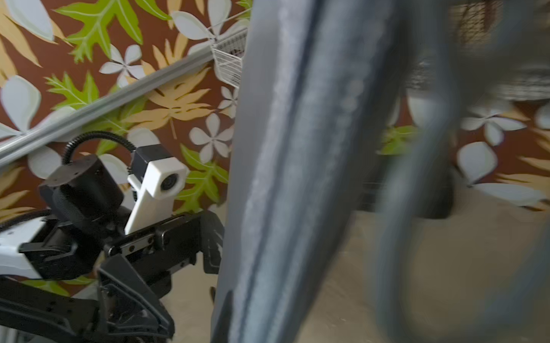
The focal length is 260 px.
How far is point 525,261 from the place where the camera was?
19.42 inches

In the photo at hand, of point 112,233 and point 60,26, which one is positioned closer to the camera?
point 112,233

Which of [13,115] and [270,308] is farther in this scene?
[13,115]

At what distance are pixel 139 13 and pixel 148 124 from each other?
0.801 feet

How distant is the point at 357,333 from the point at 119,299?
1.306 feet

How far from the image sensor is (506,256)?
505 mm

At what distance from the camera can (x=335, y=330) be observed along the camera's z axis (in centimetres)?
47.0

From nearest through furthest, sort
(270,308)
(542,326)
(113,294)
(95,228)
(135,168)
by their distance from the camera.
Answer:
1. (270,308)
2. (113,294)
3. (135,168)
4. (95,228)
5. (542,326)

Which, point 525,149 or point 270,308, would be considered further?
point 525,149

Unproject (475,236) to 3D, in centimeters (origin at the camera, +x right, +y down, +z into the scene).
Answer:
(36.9, 11.1, 54.4)

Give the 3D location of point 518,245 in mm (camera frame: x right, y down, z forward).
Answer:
(414, 118, 514)

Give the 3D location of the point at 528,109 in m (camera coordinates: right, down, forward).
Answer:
(0.417, -0.099, 0.491)

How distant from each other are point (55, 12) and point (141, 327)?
1.951 feet

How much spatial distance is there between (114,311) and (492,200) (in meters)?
0.692

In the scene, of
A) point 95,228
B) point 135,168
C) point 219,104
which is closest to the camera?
point 135,168

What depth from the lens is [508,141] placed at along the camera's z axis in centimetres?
54.1

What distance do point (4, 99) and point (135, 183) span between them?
0.493 m

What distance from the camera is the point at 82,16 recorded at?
0.479m

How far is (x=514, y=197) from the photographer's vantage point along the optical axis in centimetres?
58.4

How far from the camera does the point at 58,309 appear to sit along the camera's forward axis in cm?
38.5

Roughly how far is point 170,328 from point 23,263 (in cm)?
24.7

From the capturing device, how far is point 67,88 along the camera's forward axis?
0.505 m

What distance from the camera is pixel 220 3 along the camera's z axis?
642 mm
